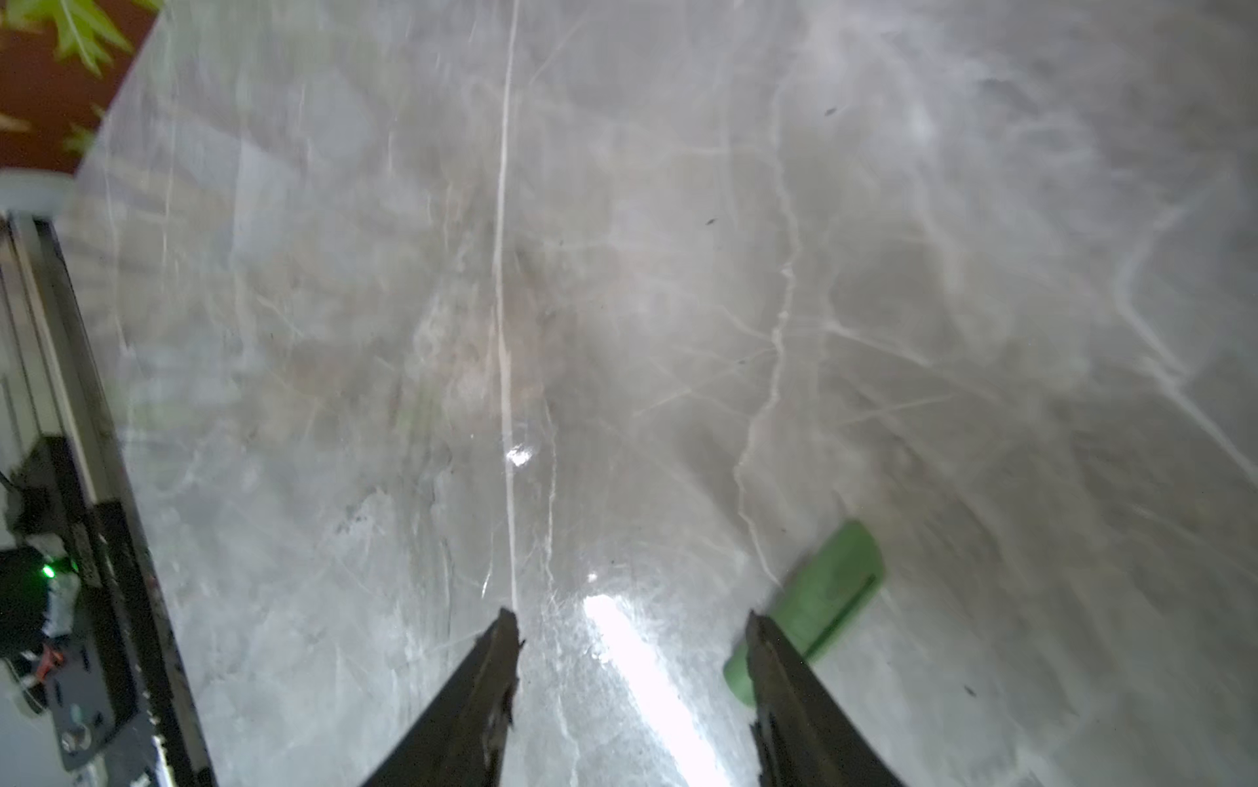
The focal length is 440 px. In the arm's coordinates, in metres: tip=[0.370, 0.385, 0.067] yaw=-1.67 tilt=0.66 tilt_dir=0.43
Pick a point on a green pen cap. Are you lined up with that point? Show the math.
Green pen cap: pixel (816, 599)
Spot straight below the gripper: (684, 570)
Offset right in the picture: about 0.040 m
Offset up in the picture: about -0.003 m
Picture right, in the arm's axes = (cos(yaw), sin(yaw)) = (cos(-1.67), sin(-1.67)) = (-0.099, -0.995)
Picture up, in the arm's axes = (-sin(yaw), cos(yaw)) = (0.995, -0.099)
Move = offset right * picture right + offset up * picture up = 0.040 * (-0.099, -0.995) + (-0.003) * (0.995, -0.099) = (-0.007, -0.040) m
New position = tip + move = (0.370, 0.385) + (-0.007, -0.040) = (0.363, 0.345) m
Distance to move = sqrt((-0.007)^2 + (-0.040)^2) = 0.041 m
Lined up (within 0.02 m)? 0.041 >= 0.02, so no
